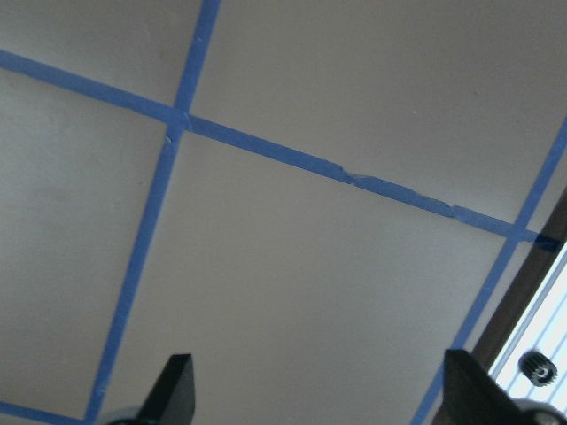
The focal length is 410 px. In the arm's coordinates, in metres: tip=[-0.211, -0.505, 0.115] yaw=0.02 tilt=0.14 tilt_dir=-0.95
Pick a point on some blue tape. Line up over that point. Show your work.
Blue tape: at (481, 296)
Where the gripper would land: (289, 259)
Offset right in the image ≈ 0.140 m
Offset up in the image ≈ -0.036 m
Image right, in the arm's axes = (cos(yaw), sin(yaw)) = (cos(0.02), sin(0.02)) = (1.000, 0.020)
Image up, in the arm's axes = (-sin(yaw), cos(yaw)) = (-0.020, 1.000)
Move = offset right × image right + offset up × image up = 0.140 × (1.000, 0.020) + (-0.036) × (-0.020, 1.000) = (0.141, -0.033) m
Target = tip + move = (-0.211, -0.505) + (0.141, -0.033) = (-0.070, -0.538) m
Length of the move = √(0.141² + (-0.033)²) = 0.145 m
Lined up already (within 0.02 m)? 0.145 ≥ 0.02, so no
